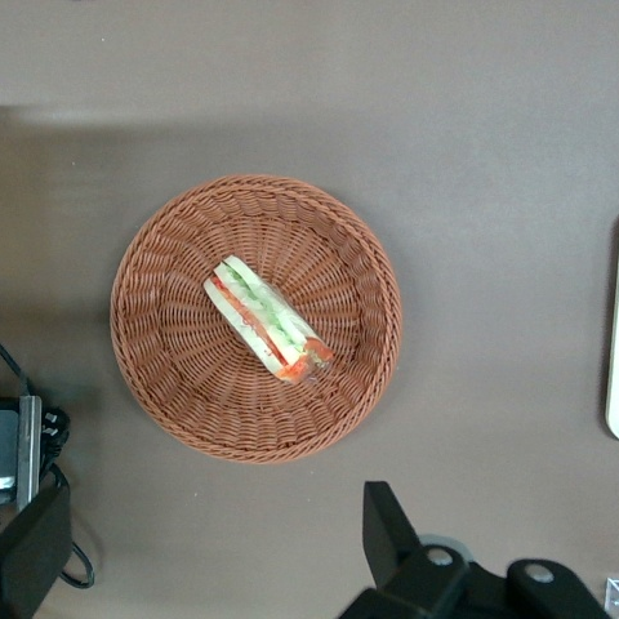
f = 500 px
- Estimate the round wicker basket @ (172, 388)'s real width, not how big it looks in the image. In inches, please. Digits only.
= 11.5
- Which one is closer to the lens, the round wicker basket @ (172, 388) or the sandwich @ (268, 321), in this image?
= sandwich
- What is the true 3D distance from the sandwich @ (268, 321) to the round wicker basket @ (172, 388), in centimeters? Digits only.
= 16.1
